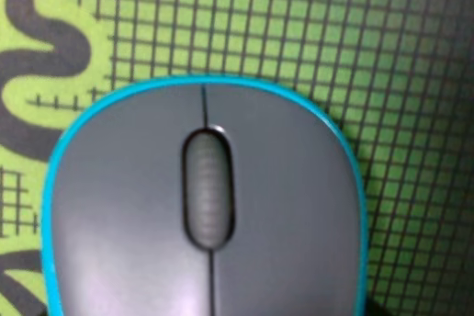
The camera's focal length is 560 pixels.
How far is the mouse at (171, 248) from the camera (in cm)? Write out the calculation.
Real span ≈ 5.8 cm
Edge pixels: (41, 248), (366, 248)
Apparent span = 366 - 41 = 325 px
Distance = focal length · real span / apparent span = 560 · 5.8 / 325 = 10.0 cm
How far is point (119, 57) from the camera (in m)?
0.117
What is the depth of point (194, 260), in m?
0.092
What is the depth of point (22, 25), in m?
0.116
